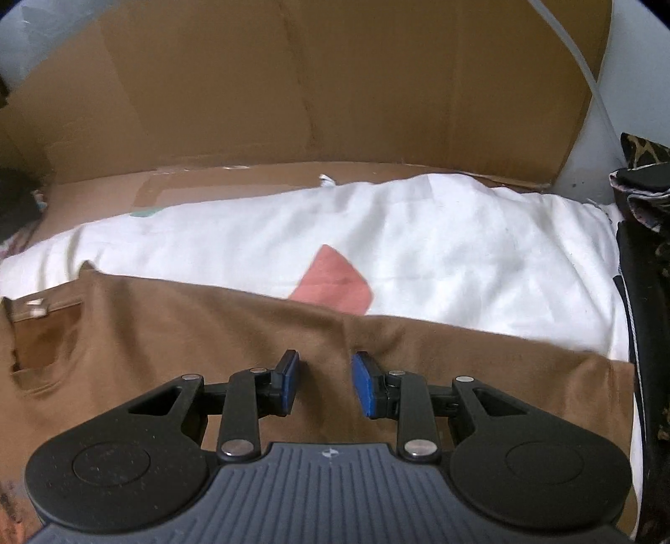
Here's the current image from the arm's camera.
Distance from camera to the spot at pixel (379, 107): does it exceed 40cm?
[A] Yes [B] No
[B] No

Depth comparison between the spot at pixel (435, 229) and the spot at pixel (351, 490): which is farther?
[A] the spot at pixel (435, 229) [B] the spot at pixel (351, 490)
[A] the spot at pixel (435, 229)

which one closer to camera, the spot at pixel (329, 63) or the spot at pixel (408, 159)?
[A] the spot at pixel (329, 63) [B] the spot at pixel (408, 159)
[A] the spot at pixel (329, 63)

how far away is the spot at pixel (153, 493) from the camera in this shot
[A] 4.0cm [B] 6.5cm
[A] 4.0cm

What is the depth value of the spot at pixel (201, 76)?
[A] 23.2cm [B] 41.7cm
[A] 23.2cm

What is the direct line distance between the spot at pixel (351, 490) and the spot at pixel (329, 63)?
[A] 67.2cm [B] 26.7cm [C] 42.4cm
[B] 26.7cm

